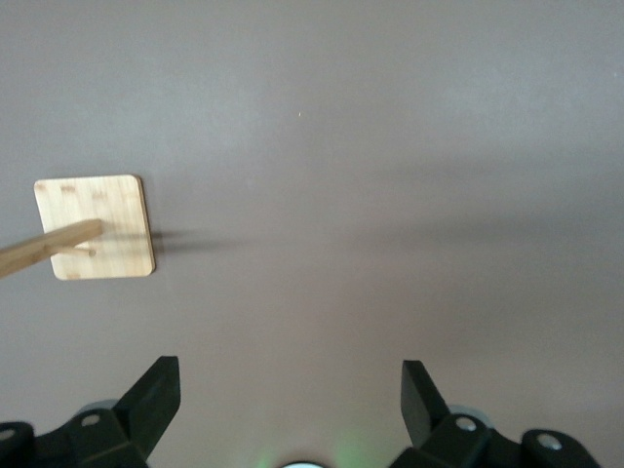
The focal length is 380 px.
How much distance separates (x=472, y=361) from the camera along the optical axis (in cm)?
65.1

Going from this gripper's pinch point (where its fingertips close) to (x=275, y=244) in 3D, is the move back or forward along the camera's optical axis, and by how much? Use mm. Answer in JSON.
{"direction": "forward", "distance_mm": 436}

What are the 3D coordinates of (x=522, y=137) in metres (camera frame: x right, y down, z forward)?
(0.309, -0.150, 0.559)

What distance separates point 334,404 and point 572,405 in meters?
0.428

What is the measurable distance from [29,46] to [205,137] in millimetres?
270

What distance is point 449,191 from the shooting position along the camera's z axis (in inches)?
22.79

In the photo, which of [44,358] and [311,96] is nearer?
[311,96]

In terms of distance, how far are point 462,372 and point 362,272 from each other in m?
0.260

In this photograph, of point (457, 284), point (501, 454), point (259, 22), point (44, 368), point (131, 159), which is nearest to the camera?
point (501, 454)

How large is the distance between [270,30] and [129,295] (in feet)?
1.534

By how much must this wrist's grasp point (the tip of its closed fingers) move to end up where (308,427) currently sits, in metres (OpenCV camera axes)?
(-0.001, 0.283, 0.521)

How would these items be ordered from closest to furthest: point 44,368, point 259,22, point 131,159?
point 259,22 → point 131,159 → point 44,368

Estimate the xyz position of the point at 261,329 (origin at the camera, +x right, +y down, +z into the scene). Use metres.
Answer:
(-0.090, 0.153, 0.637)

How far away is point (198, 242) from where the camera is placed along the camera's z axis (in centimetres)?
59.9

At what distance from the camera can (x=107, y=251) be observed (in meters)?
0.593

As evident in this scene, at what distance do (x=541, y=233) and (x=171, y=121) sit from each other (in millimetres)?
596

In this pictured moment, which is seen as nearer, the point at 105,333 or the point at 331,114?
the point at 331,114

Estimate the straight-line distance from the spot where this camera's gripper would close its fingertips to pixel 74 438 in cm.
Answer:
8.5

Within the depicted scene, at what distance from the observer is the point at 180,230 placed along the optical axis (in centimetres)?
59.5

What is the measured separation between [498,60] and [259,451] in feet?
2.508

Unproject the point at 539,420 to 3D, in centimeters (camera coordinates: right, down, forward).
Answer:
(40.8, 33.2, 68.1)

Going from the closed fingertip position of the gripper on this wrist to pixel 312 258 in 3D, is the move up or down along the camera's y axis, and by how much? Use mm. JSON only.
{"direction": "up", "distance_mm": 29}

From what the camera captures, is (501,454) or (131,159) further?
(131,159)

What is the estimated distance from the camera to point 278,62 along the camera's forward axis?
0.534 metres

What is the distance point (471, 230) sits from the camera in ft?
1.950

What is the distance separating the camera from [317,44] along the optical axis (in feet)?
1.732

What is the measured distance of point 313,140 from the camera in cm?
56.1
